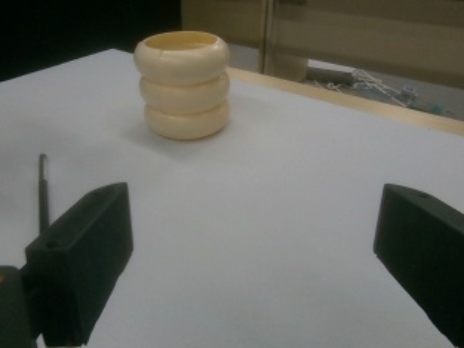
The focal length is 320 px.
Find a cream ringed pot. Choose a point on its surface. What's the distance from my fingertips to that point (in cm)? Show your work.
Where the fingertips would meet: at (249, 196), depth ≈ 11.2 cm
Cream ringed pot: at (181, 58), depth ≈ 31.1 cm
Forward = object depth − fingertip depth = 31.1 − 11.2 = 19.9 cm
Right of the fingertips ≈ -4.9 cm
Down from the fingertips ≈ -12.2 cm
Distance = √(forward² + right² + down²) = √(19.9² + (-4.9)² + (-12.2)²) = 23.9 cm
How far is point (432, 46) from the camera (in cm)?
130.8
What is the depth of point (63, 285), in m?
0.06
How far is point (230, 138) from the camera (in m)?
0.37
